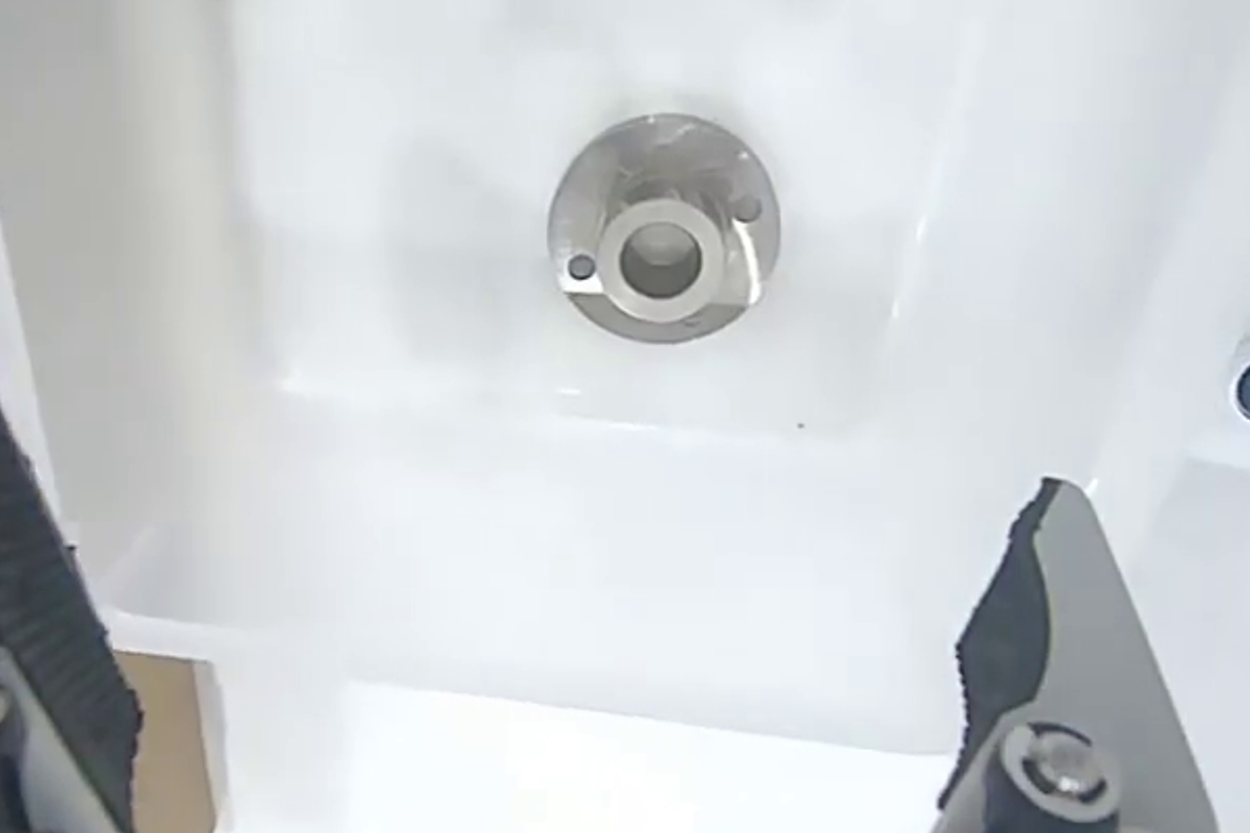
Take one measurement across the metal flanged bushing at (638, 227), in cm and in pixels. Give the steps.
Actual size ≈ 5.5 cm
Endpoints: (549, 227), (779, 227)
Size in pixels = 779 − 549 = 230 px
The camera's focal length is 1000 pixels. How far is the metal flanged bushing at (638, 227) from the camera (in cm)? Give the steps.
Distance = focal length × actual size / size in pixels = 1000 × 5.5 / 230 = 23.9 cm
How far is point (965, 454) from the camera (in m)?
0.267
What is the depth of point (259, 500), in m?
0.270
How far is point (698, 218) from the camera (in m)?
0.222
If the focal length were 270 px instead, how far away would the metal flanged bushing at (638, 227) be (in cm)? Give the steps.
Distance = focal length × actual size / size in pixels = 270 × 5.5 / 230 = 6.5 cm
